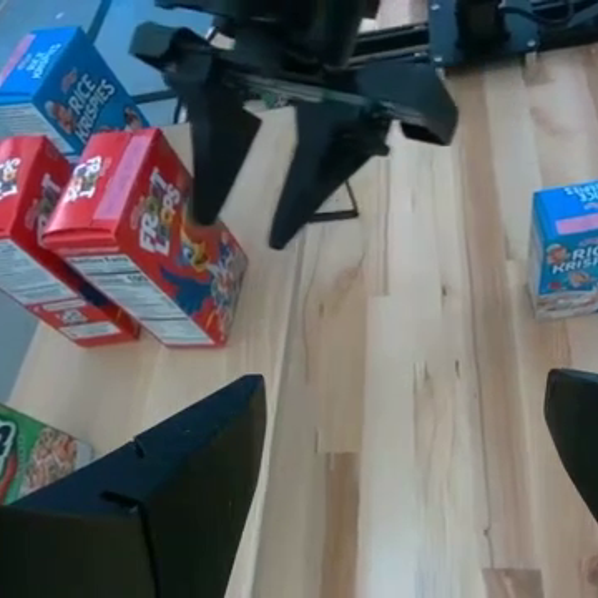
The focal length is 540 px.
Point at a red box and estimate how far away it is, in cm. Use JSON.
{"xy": [166, 264], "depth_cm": 29.2}
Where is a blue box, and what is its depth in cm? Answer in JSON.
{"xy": [593, 218], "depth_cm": 36.4}
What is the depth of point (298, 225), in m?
0.279
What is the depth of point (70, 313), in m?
0.328
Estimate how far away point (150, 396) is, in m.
0.340
